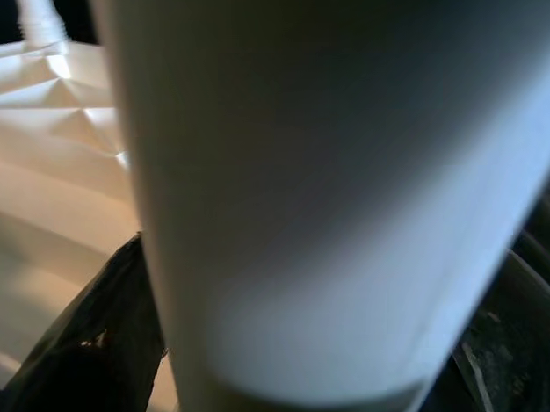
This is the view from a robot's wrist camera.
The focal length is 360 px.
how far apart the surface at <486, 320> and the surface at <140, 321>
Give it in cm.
6.1cm
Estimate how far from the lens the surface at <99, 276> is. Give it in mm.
67mm
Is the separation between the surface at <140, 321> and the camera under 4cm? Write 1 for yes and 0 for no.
0
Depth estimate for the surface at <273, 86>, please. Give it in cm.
5.2cm
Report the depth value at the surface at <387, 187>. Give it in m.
0.052m
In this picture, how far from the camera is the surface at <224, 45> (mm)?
57mm
